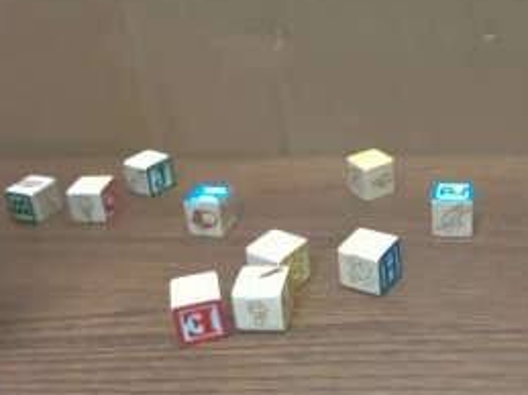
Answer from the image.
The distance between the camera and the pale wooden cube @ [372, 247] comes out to 43.3 centimetres.
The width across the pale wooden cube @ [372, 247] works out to 4.1 centimetres.
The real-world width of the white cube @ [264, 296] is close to 3.7 centimetres.
